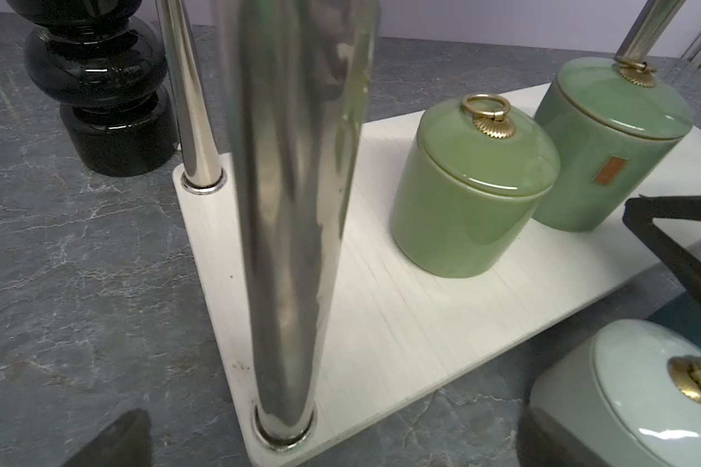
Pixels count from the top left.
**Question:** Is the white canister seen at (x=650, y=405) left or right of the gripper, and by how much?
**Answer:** About 15.3 centimeters right.

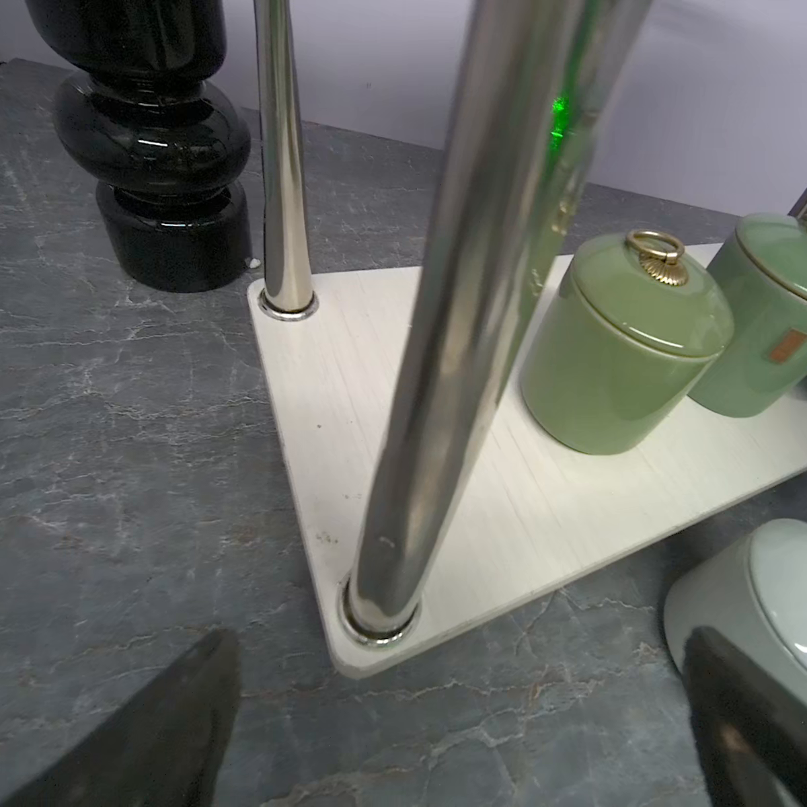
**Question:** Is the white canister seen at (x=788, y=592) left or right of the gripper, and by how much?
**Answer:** About 14.0 centimeters right.

